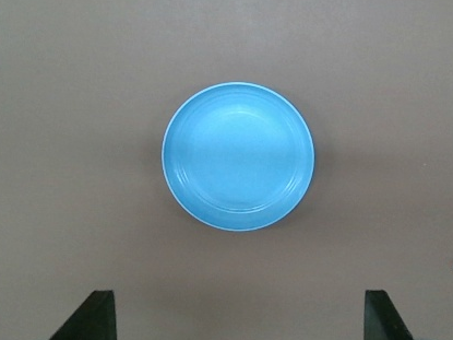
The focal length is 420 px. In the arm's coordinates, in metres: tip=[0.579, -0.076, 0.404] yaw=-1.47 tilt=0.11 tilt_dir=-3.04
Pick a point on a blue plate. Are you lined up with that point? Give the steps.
Blue plate: pixel (238, 153)
Going straight down, the gripper lands at: (259, 126)
Offset right in the picture: about -0.030 m
Offset up in the picture: about -0.036 m
Picture right, in the arm's axes = (cos(yaw), sin(yaw)) = (cos(-1.47), sin(-1.47)) = (0.101, -0.995)
Picture up, in the arm's axes = (-sin(yaw), cos(yaw)) = (0.995, 0.101)
Move = offset right * picture right + offset up * picture up = -0.030 * (0.101, -0.995) + (-0.036) * (0.995, 0.101) = (-0.039, 0.026) m
Goal = tip + move = (0.579, -0.076) + (-0.039, 0.026) = (0.540, -0.050) m
Length of the move = sqrt((-0.039)^2 + 0.026^2) = 0.047 m
Lined up (within 0.02 m)? 0.047 >= 0.02, so no
